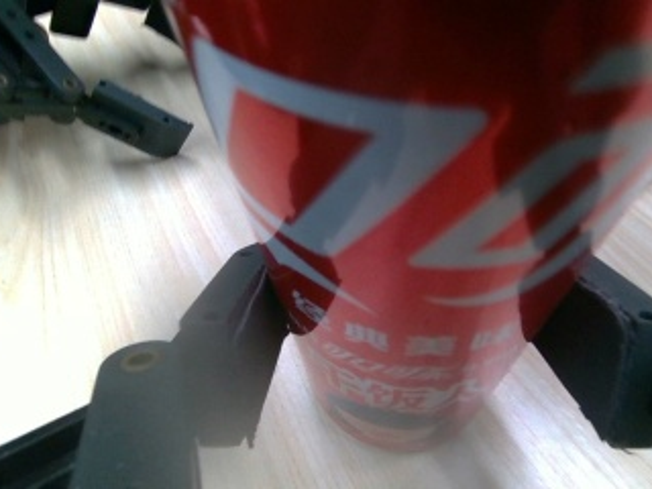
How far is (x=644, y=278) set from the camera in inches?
5.86

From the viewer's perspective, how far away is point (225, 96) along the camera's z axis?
50mm

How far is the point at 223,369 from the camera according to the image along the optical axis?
67 millimetres

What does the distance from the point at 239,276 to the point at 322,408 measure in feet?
0.237

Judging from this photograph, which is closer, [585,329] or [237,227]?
[585,329]

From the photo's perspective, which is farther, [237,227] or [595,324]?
[237,227]

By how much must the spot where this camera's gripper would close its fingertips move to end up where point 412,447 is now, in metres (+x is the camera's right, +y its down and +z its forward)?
(0.005, 0.050, 0.010)

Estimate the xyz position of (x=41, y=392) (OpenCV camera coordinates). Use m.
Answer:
(-0.094, 0.049, 0.156)

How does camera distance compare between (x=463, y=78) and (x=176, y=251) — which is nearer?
(x=463, y=78)

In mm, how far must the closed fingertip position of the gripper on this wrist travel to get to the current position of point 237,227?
96

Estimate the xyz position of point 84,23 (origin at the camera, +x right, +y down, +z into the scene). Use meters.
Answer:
(-0.126, -0.116, 0.244)

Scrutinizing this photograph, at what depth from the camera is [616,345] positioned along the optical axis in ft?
0.213

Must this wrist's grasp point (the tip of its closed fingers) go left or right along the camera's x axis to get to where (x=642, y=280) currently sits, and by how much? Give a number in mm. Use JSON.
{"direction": "right", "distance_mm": 94}

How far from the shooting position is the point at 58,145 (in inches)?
9.32

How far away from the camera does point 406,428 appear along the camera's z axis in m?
0.106

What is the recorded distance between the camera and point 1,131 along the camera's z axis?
251 millimetres

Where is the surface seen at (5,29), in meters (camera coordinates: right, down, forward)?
(-0.121, -0.082, 0.179)

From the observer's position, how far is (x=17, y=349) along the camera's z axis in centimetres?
16.8

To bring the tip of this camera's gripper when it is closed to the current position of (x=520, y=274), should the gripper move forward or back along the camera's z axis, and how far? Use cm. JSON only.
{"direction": "back", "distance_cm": 5.5}

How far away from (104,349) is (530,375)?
0.475ft

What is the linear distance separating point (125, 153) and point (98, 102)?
38 millimetres

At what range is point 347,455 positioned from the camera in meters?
0.130

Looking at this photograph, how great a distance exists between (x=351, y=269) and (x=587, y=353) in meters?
0.050

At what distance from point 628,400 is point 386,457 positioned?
0.080 m

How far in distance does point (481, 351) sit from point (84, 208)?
19.4 cm

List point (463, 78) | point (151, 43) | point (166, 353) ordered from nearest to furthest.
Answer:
point (463, 78)
point (166, 353)
point (151, 43)

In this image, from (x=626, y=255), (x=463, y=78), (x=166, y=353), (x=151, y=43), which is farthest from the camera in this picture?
(x=151, y=43)
